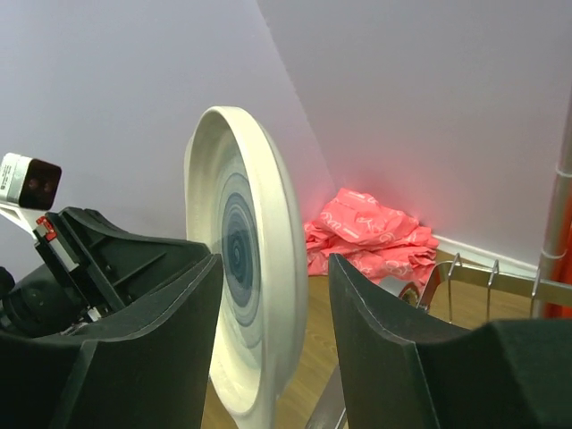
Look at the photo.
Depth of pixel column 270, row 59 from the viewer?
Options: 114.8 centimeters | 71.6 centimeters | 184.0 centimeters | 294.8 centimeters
71.6 centimeters
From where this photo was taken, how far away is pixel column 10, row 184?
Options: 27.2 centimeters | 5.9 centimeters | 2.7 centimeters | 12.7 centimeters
27.2 centimeters
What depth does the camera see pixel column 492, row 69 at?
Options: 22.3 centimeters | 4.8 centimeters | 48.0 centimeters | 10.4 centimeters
48.0 centimeters
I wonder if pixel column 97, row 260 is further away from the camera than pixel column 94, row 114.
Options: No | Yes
No
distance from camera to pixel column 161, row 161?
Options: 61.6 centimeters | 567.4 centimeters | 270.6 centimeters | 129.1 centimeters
61.6 centimeters
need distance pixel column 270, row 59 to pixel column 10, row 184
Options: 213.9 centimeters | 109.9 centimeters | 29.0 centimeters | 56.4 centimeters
56.4 centimeters
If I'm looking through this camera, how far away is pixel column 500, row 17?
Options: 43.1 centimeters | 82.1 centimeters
43.1 centimeters
